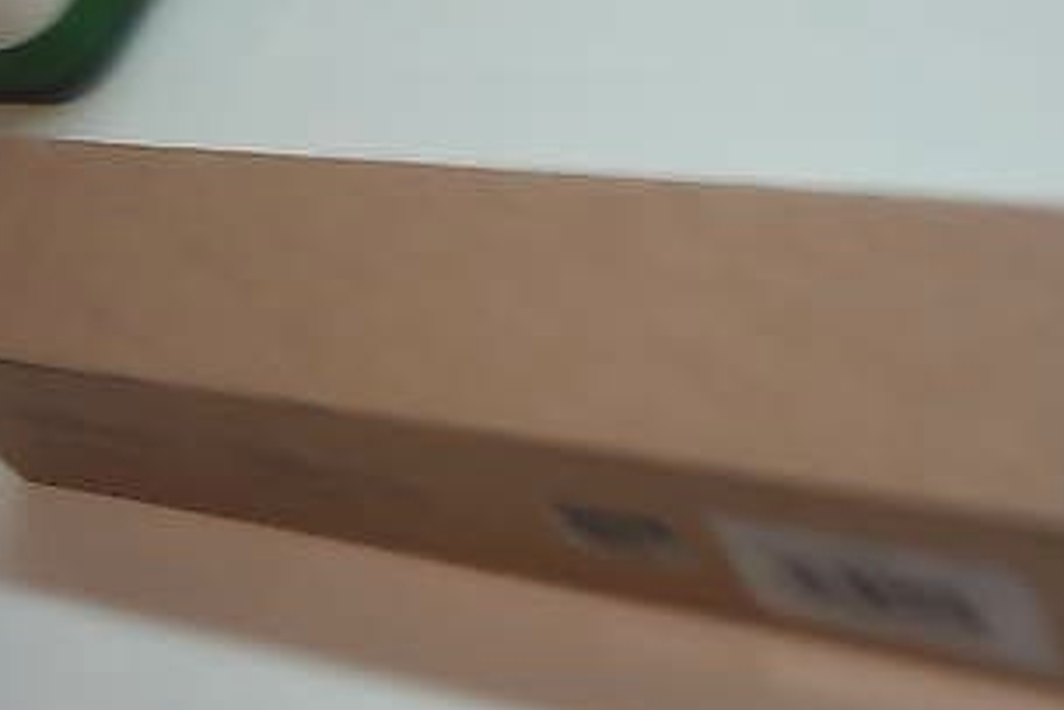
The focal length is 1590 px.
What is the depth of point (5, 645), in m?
0.403
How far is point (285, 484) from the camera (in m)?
0.366
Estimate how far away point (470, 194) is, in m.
0.343
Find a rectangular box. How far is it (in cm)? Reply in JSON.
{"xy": [803, 410], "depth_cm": 28.3}
